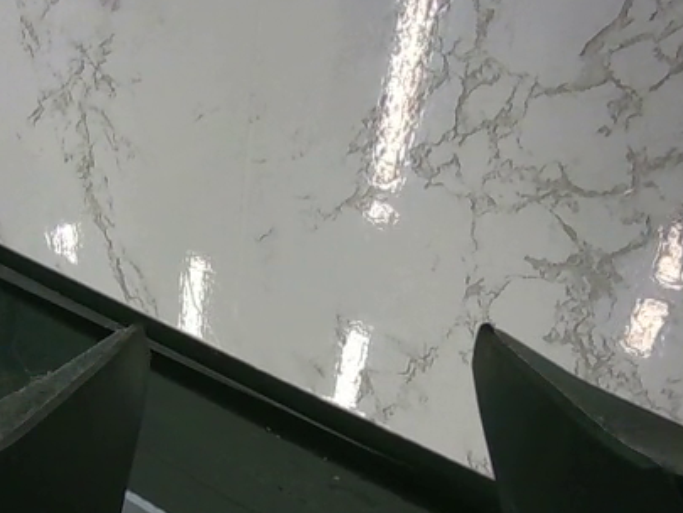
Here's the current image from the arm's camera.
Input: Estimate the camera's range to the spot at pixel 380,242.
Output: 0.280 meters
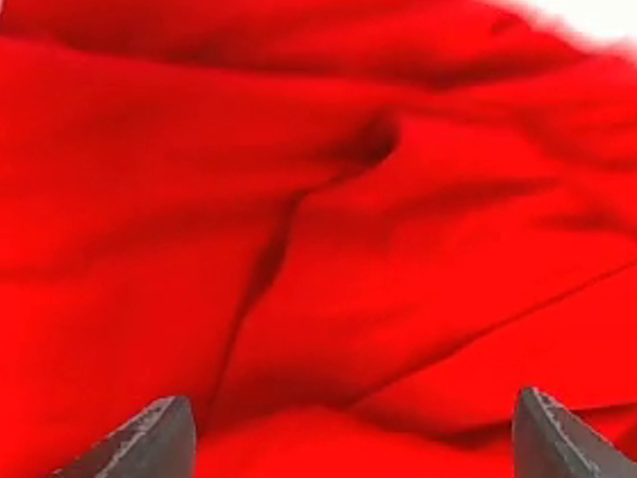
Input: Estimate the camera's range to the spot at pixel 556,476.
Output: 0.116 meters
